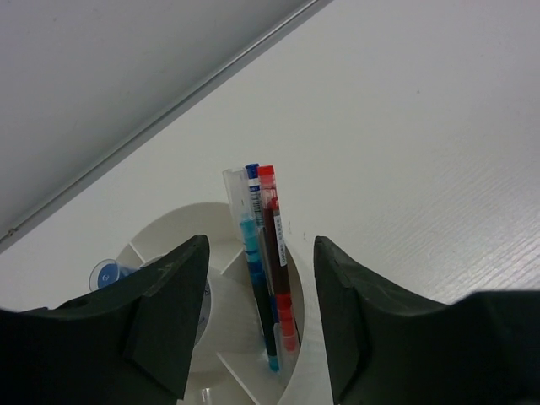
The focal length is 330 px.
- Depth to the blue pen at [253, 253], please. (Unit: centimeters) Answer in JSON.
- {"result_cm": 19.3}
- How far is the blue-capped bottle at [105, 274] away from the red pen at [274, 253] (centimeters)? Answer in JSON.
- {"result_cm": 8.6}
- In three-dimensional space, how far apart are the blue pen at [253, 253] and the round white bowl at [238, 319] (centimeters)? Answer in JSON.
- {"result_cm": 3.9}
- What's the range from the camera to the round white bowl at [238, 319] (centimeters)? Answer in JSON.
- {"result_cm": 19.0}
- quick check: the blue-capped bottle at [105, 274] or the red pen at [274, 253] closer to cam? Answer in JSON.
- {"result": "blue-capped bottle"}
- How far does the camera sit from the point at [249, 212] (centimeters)? Answer in JSON.
- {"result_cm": 18.7}
